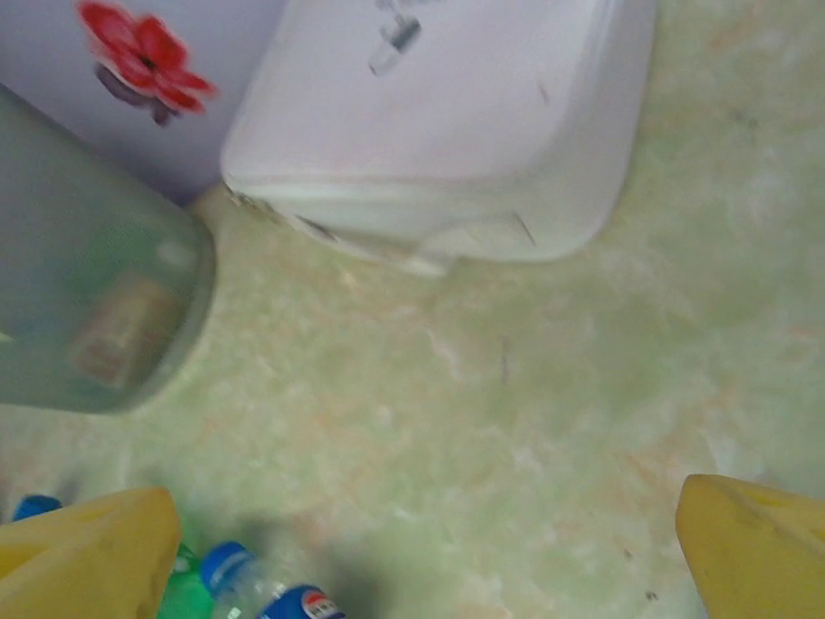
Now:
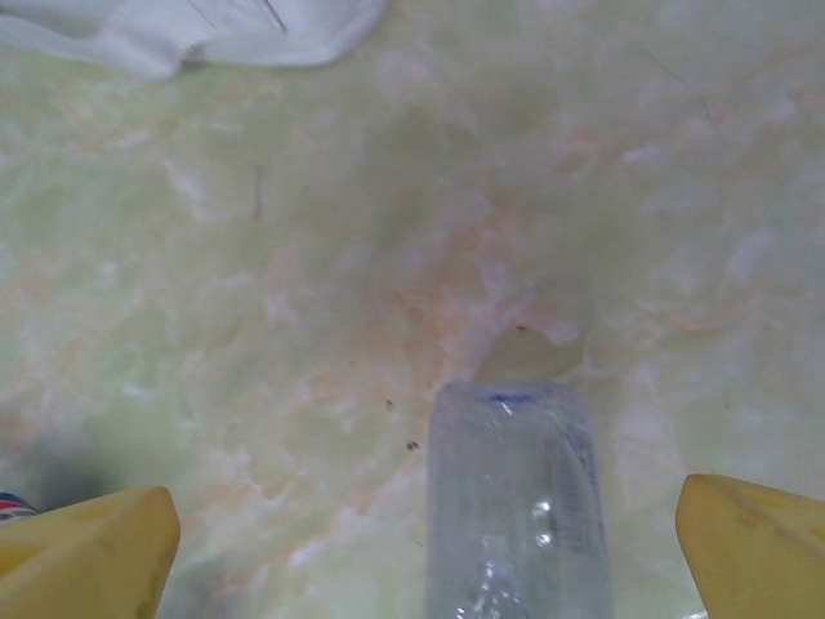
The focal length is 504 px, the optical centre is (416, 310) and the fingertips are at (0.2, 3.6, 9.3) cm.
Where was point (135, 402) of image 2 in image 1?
[405, 524]
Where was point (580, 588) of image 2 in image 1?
out of view
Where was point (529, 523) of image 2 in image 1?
out of view
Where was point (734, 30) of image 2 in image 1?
out of view
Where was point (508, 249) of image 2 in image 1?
[733, 426]
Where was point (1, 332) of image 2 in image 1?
[303, 453]
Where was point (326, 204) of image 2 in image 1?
[563, 374]
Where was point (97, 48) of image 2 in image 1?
[401, 263]
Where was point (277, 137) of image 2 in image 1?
[519, 316]
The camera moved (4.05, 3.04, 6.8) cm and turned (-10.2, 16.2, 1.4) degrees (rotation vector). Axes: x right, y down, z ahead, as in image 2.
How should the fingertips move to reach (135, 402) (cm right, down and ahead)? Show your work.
Match in image 1: (405, 524)
Lens distortion: small
Without the rotation = (405, 524) rotated by (10.2, -16.2, -1.4) degrees = (266, 433)
Parallax in x = 266 - 135 = 131 px
Pixels from centre = 266 - 416 = -150 px
Depth = (focal length · move right - pixels from centre · move ahead) / parallax = (504 · 4.05 - (-150) · 6.8) / 131 = (2041.2 - (-1020)) / 131 = 3061.2 / 131 = 23.4 cm
Right of the camera ≈ -13.2 cm
Down from the camera ≈ 4.4 cm
Offset = (right, down, depth) - fingertips = (-13.2, 4.4, 23.4) - (0.2, 3.6, 9.3) = (-13.4, 0.8, 14.1) cm
If I closed now, would that point be between the fingertips? no
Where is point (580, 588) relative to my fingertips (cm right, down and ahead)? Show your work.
Match in image 1: out of view, so can't triangulate
Depth by eye ≈ 16.1 cm
Right of the camera = (x - centre x) · depth / focal length = (580 - 416) · 16.1 / 504 = 5.2 cm
Down from the camera = (y - centre y) · depth / focal length = (588 - 310) · 16.1 / 504 = 8.9 cm
Offset = (right, down, depth) - fingertips = (5.2, 8.9, 16.1) - (0.2, 3.6, 9.3) = (5.0, 5.3, 6.8) cm
If I closed now, would that point be between the fingertips? no
